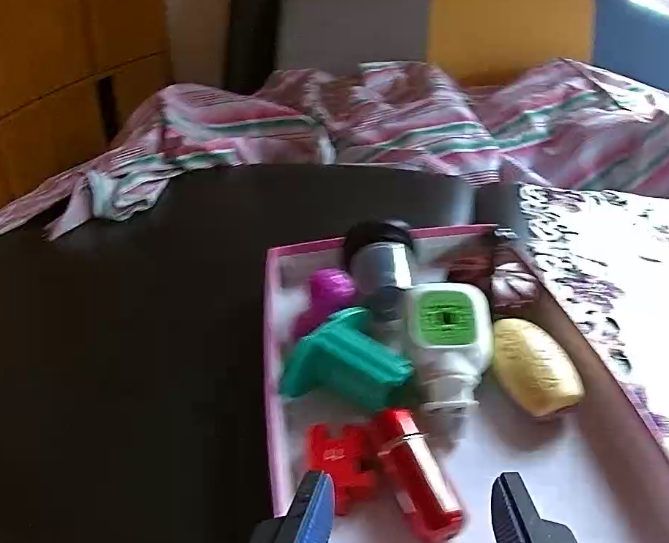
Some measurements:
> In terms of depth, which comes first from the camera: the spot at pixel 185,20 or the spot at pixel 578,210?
the spot at pixel 578,210
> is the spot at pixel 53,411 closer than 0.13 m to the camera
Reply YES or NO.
NO
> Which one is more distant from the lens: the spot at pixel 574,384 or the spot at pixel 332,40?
the spot at pixel 332,40
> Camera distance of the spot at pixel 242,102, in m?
0.741 m
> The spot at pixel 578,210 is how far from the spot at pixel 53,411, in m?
0.557 m
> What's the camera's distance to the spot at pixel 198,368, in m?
0.304 m
